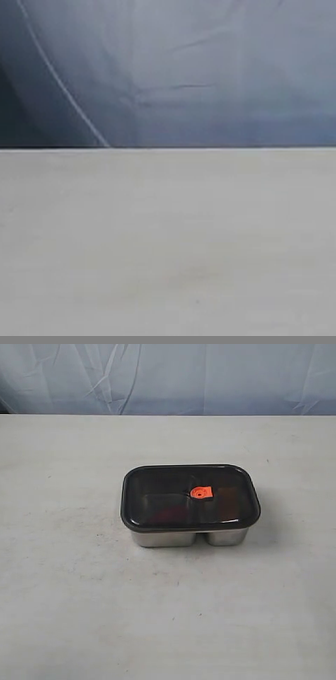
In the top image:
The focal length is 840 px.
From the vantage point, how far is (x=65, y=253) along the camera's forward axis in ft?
1.746

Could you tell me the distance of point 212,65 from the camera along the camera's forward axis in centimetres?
70.5

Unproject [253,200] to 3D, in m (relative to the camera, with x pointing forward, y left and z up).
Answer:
(0.588, -0.060, -0.023)

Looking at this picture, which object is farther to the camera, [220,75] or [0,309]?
[220,75]

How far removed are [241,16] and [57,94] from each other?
0.588 feet

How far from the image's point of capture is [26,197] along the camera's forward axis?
607mm

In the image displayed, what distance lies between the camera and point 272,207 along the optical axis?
22.80 inches

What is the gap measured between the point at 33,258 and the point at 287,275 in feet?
0.521

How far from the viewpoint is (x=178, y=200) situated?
59.2cm

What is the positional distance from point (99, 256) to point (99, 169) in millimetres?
131

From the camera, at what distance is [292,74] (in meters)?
0.704

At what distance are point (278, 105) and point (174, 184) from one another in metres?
0.149

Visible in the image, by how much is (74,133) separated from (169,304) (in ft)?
1.050

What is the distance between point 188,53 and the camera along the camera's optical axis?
2.306 ft

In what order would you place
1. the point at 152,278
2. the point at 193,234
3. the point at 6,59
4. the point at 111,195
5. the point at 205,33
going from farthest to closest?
the point at 6,59 → the point at 205,33 → the point at 111,195 → the point at 193,234 → the point at 152,278

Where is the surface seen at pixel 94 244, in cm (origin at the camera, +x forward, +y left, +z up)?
(54.0, 4.7, -4.9)

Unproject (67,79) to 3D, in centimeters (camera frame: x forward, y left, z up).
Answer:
(73.9, 8.7, 7.6)

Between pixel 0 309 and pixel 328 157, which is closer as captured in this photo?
pixel 0 309

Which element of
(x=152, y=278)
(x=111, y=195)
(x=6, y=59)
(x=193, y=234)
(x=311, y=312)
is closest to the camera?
(x=311, y=312)

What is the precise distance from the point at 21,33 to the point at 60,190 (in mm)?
184

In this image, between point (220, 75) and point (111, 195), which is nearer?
point (111, 195)

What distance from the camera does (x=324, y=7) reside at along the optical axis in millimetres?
682

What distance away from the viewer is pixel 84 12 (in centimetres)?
70.3
